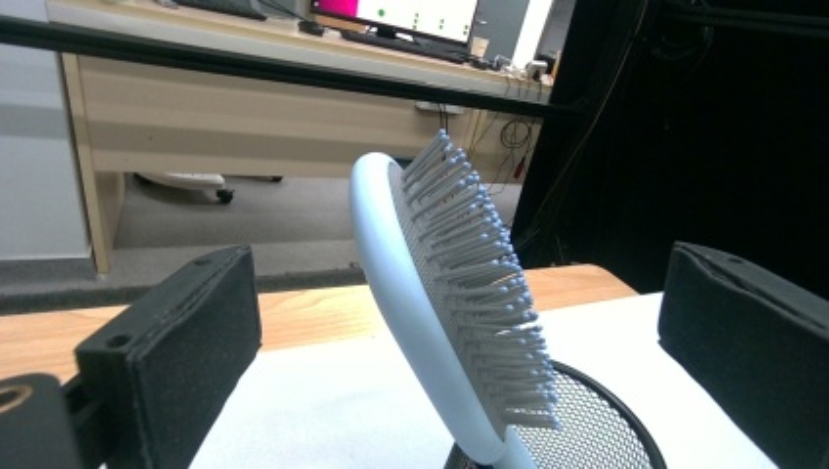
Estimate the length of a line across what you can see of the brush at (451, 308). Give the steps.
Real span ≈ 4.0 cm
Opposite edges: (392, 331), (524, 282)
Apparent span = √((524 - 392)² + (331 - 282)²) = 141 px
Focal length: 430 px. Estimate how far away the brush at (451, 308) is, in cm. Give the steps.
Distance from the camera = focal length · real span / apparent span = 430 · 4.0 / 141 = 12.2 cm
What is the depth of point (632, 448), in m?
0.19
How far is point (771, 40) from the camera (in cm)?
102.5
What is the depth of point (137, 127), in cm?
110.7
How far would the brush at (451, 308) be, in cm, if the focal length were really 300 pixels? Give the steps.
Distance from the camera = focal length · real span / apparent span = 300 · 4.0 / 141 = 8.5 cm
